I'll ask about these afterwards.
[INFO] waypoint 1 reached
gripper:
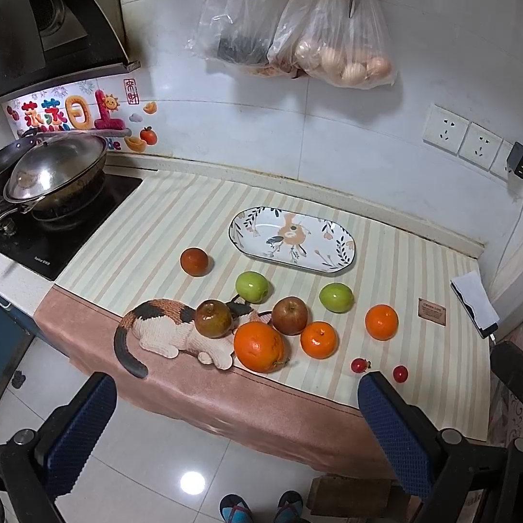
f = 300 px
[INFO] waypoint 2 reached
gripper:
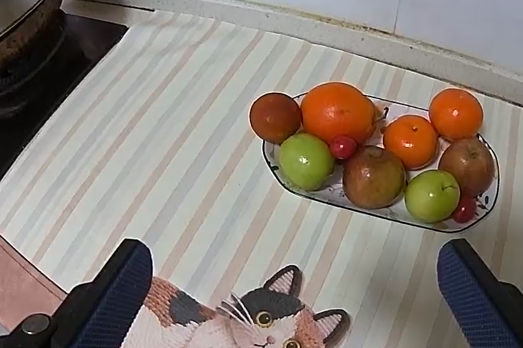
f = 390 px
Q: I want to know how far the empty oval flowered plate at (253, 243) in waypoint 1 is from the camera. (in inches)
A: 24.7
